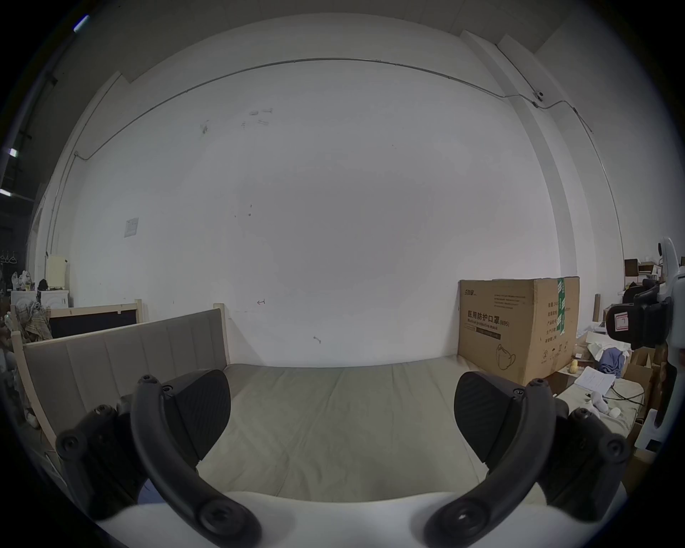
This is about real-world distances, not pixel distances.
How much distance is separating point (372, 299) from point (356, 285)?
124 mm

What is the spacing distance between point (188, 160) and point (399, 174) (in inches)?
64.39

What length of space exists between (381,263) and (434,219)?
17.97 inches

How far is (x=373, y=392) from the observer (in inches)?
31.35

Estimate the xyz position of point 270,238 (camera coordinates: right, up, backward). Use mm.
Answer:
(-433, 218, -1154)

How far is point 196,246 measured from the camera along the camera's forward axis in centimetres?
112.9

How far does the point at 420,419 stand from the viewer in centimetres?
56.1

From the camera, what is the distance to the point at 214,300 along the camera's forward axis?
1.122 m

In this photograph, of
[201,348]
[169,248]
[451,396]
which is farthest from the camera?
[169,248]

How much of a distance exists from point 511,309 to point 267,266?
51.51 inches

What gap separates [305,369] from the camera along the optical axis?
1.064 metres

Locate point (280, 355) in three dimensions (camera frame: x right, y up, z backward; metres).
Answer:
(-0.377, -0.486, -1.125)

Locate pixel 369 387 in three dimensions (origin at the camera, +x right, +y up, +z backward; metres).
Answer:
(0.122, -0.525, -0.850)

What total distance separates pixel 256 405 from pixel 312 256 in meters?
0.826

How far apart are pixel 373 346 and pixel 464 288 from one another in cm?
67.5

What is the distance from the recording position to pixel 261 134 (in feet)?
3.864

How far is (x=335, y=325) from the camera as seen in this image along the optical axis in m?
1.148

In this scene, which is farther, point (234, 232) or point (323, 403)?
point (234, 232)

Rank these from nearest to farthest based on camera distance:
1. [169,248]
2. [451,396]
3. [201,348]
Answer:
1. [451,396]
2. [201,348]
3. [169,248]

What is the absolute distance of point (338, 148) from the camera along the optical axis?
3.902 ft

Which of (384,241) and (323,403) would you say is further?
(384,241)

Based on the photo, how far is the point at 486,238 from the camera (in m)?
1.196

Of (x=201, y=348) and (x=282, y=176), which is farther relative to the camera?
(x=282, y=176)
